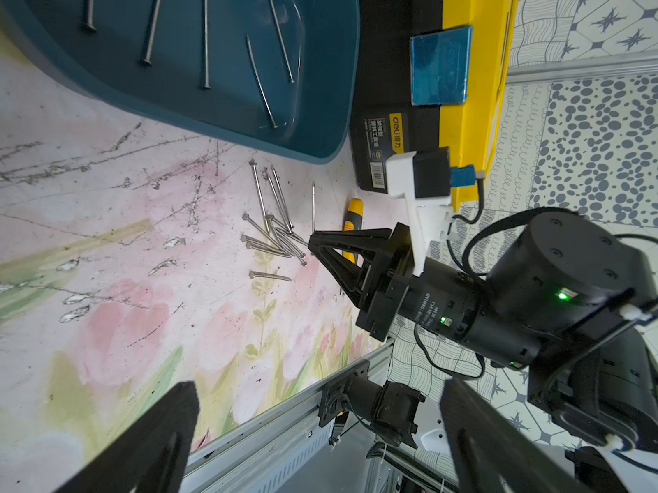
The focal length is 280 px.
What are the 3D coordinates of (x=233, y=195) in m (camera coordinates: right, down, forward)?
(-0.090, -0.045, 0.255)

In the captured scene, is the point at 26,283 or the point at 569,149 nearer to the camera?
the point at 26,283

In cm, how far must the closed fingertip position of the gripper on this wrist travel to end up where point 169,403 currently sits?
4.7

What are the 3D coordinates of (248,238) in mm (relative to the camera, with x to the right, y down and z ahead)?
(-82, -8, 276)

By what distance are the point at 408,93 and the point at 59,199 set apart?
337mm

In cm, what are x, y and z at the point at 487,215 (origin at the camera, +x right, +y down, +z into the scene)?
(42.2, -8.0, 75.7)

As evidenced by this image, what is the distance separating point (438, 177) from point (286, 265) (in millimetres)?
201

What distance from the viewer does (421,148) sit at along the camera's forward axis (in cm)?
35.9

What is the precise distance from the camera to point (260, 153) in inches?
10.75

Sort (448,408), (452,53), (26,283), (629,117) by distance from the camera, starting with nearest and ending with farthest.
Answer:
(448,408)
(26,283)
(452,53)
(629,117)

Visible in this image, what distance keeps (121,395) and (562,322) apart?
31.2cm

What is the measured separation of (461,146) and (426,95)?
69mm

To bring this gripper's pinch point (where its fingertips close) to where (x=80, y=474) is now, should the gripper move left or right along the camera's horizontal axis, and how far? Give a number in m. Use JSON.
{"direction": "left", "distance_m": 0.051}

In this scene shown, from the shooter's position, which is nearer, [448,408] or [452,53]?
[448,408]

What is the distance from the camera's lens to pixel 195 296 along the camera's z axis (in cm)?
24.0

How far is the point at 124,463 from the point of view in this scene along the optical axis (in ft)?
0.20

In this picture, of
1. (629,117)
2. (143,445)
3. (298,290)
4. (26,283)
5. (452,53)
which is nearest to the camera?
(143,445)

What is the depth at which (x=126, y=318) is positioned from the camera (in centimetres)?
19.5

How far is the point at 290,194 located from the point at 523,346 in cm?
25.7

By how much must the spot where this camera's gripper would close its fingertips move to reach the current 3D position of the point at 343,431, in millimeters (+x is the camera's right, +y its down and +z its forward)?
(33, 319, 501)

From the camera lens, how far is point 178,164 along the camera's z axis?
206mm

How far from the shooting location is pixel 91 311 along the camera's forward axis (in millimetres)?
176

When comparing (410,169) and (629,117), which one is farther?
(629,117)

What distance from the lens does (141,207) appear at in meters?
0.19

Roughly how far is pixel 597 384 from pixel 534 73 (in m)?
0.80

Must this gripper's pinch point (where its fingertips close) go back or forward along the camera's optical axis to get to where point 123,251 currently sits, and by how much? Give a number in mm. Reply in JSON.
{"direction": "forward", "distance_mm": 89}

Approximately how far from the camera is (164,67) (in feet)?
0.60
